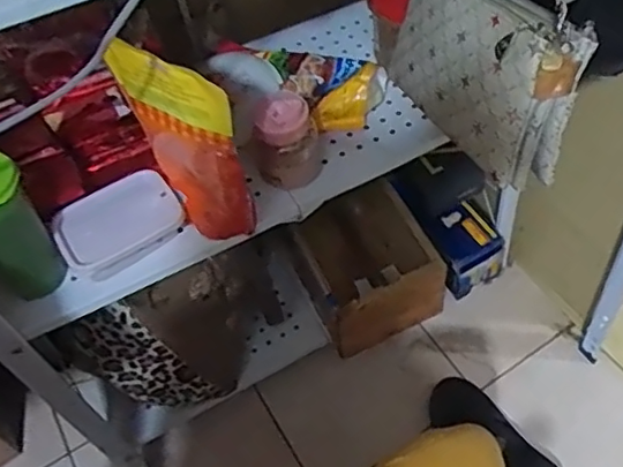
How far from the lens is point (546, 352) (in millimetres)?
1187

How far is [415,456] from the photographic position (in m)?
0.620

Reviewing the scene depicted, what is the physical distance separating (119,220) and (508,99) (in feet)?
1.598

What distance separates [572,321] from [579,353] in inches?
2.56

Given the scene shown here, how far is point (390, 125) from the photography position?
88.8 cm

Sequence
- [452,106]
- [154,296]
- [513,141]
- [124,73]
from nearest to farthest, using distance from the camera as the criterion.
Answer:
[513,141] < [452,106] < [124,73] < [154,296]

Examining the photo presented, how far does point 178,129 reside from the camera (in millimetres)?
672

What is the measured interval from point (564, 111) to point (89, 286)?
0.536 meters

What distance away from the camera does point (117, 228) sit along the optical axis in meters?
0.814

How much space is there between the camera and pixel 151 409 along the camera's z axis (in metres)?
1.058

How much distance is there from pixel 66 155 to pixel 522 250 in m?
0.855

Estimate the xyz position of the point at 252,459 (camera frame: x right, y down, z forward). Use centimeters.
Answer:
(-9.7, 37.9, 119.2)

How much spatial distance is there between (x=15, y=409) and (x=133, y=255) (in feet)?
1.428

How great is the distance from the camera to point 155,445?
1.163 m

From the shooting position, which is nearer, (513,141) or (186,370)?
(513,141)

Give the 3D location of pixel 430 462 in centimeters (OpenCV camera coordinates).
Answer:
(10.6, 20.2, 60.9)

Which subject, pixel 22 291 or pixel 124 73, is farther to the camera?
pixel 22 291

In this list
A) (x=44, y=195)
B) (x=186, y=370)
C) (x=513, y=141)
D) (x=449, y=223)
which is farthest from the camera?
(x=449, y=223)

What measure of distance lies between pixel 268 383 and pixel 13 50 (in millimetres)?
705

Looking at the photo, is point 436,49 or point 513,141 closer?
point 513,141

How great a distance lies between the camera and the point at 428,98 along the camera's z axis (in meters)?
0.617

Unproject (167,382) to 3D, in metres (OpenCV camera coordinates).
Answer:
(-0.199, 0.206, 0.992)

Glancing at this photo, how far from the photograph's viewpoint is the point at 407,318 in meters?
1.064
